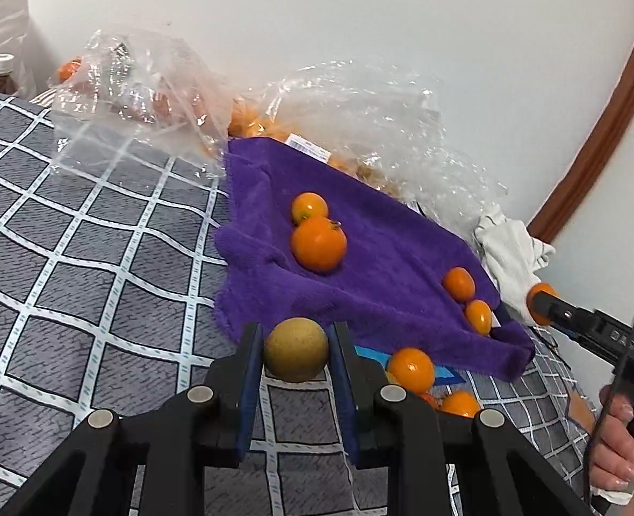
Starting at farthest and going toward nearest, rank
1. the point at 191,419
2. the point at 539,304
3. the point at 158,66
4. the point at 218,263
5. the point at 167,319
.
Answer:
1. the point at 158,66
2. the point at 539,304
3. the point at 218,263
4. the point at 167,319
5. the point at 191,419

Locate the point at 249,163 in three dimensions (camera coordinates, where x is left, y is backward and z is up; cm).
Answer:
(5.5, -26.0, 7.7)

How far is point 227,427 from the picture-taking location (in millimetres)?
70

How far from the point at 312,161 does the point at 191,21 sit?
0.893 ft

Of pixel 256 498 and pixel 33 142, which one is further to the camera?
pixel 33 142

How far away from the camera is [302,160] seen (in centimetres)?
34.2

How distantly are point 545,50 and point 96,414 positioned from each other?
76.8cm

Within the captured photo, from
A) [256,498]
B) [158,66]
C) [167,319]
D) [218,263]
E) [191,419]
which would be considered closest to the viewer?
[191,419]

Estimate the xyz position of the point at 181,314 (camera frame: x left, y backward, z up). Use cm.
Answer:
(7.1, -16.3, -3.0)

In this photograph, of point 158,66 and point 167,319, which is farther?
point 158,66

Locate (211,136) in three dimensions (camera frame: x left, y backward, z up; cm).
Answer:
(9.7, -28.0, 11.2)

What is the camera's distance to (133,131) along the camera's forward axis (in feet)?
0.767

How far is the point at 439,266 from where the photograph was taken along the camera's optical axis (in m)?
0.410

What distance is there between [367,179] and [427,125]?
16.0 cm

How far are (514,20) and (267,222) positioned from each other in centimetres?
58.8

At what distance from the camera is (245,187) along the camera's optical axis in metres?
0.248

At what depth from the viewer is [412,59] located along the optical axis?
434 mm

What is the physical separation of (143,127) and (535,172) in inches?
29.98

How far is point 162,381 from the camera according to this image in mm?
130

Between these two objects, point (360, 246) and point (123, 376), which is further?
point (360, 246)

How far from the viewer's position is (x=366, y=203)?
1.266 ft

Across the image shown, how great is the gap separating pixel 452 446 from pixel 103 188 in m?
0.240

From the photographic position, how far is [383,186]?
0.442 meters
